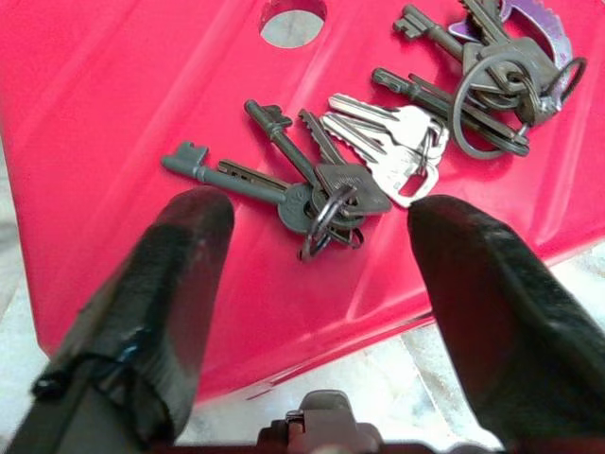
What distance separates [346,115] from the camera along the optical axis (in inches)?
5.65

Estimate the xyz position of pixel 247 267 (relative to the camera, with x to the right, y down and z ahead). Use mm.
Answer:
(-18, 15, 130)

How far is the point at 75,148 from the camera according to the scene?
0.149 meters

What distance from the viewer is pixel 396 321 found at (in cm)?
12.2

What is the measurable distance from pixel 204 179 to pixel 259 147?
24 mm

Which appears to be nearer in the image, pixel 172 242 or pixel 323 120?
pixel 172 242

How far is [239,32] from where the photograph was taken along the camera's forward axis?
162 mm

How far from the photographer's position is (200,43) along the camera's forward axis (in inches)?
6.35

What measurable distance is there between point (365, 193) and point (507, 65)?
0.065 metres

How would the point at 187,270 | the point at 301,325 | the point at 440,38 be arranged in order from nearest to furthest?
the point at 187,270
the point at 301,325
the point at 440,38

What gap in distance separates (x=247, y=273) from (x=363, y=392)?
0.429 m

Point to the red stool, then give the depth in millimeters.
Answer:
[113,113], 153 millimeters

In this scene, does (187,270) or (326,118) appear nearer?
(187,270)

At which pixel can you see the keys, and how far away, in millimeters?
(378,161), 134 millimeters

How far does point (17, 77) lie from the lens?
16.0 centimetres

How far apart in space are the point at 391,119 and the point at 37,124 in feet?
0.456

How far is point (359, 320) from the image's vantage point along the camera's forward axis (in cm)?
12.3

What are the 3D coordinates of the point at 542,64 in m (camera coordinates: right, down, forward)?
(0.082, -0.054, 0.131)

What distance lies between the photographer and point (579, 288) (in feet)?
1.747
